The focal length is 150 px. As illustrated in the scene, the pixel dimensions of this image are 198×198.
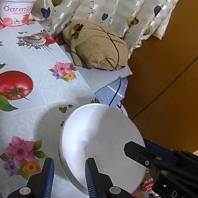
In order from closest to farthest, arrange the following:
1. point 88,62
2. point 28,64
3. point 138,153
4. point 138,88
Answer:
point 138,153, point 28,64, point 88,62, point 138,88

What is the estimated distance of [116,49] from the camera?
585mm

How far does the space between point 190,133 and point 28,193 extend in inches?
35.26

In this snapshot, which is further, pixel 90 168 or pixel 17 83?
pixel 17 83

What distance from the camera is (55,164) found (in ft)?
0.54

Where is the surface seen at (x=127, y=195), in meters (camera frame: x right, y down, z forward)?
(0.019, 0.052, 0.068)

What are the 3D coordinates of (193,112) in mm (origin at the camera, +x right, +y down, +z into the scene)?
(537, 46, 705)

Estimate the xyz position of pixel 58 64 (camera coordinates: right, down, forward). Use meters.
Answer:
(-0.080, -0.072, 0.290)

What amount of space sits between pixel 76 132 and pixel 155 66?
2.615ft

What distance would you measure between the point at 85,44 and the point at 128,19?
36.7 centimetres

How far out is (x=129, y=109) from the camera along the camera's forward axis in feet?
3.34

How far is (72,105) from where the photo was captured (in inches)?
9.43

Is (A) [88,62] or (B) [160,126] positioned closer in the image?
(A) [88,62]

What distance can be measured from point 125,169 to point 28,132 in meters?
0.14

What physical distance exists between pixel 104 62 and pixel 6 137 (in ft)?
1.53

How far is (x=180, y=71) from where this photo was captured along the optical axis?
0.72 meters

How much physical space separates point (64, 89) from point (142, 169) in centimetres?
17.8

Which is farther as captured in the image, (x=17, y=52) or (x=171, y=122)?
(x=171, y=122)

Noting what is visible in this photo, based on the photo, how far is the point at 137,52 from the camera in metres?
0.88

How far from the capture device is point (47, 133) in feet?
0.61

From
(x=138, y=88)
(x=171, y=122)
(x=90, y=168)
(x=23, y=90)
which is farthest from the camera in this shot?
(x=138, y=88)

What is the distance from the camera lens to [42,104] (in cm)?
21.2

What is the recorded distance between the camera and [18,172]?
0.14 m
